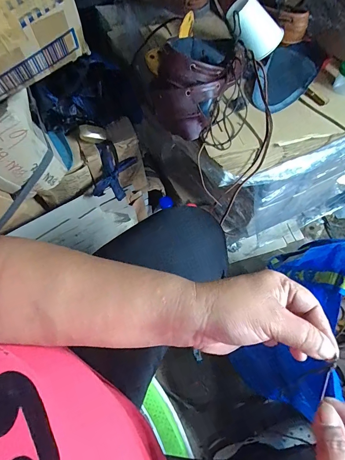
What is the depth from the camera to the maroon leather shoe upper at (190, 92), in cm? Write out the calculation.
Opposite edges: (193, 37), (193, 140)
True size parallel to the image plane ~ 16.3 cm
Apparent size = 140 - 37 = 103 px
Focal length ~ 310 px
Distance from the camera = focal length * true size / apparent size = 310 * 16.3 / 103 = 49.1 cm
